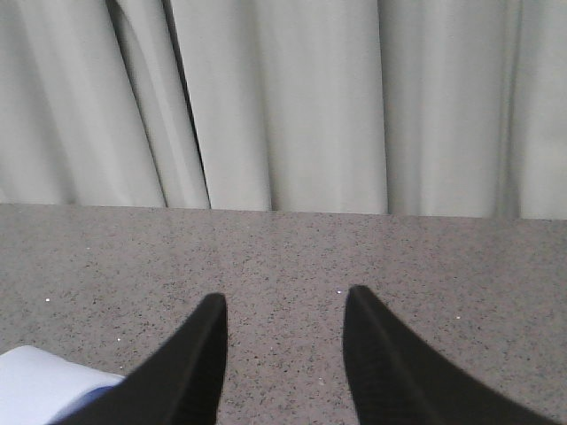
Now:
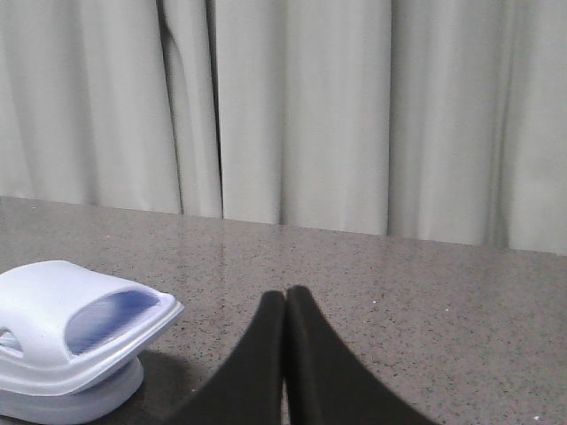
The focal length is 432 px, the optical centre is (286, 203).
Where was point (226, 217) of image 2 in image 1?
[213, 207]
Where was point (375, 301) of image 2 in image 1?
hidden
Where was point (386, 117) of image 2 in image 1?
[379, 86]
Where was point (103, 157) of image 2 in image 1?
[71, 151]
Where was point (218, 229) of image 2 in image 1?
[205, 225]
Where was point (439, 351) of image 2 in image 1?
hidden
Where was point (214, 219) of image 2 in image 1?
[201, 211]
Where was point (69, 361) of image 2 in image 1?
out of view
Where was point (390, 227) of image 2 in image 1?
[391, 205]
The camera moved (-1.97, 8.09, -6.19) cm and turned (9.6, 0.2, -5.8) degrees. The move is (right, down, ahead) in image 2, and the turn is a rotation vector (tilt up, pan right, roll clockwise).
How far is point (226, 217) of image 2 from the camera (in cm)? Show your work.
Match in image 1: (213, 207)
Lens distortion: small
Without the rotation = (213, 207) rotated by (-9.6, -0.2, 5.8) degrees = (207, 272)
Shift in y = 272 - 217 = 55 px
Pixels from centre = 272 - 203 = 69 px
Depth = (focal length × move down - pixels from centre × move ahead) / shift = (432 × 8.09 - 69 × (-6.19)) / 55 = (3494.88 - (-427.11)) / 55 = 3921.99 / 55 = 71.3 cm
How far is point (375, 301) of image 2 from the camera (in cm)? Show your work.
Match in image 1: hidden, so can't triangulate
Depth ≈ 46.2 cm
